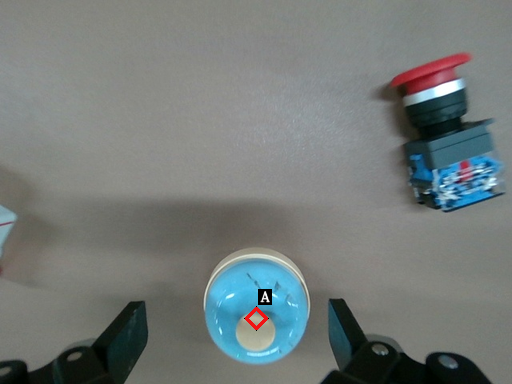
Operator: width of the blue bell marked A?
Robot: ~5.8 centimetres.
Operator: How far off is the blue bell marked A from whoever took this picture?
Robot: ~15.6 centimetres.
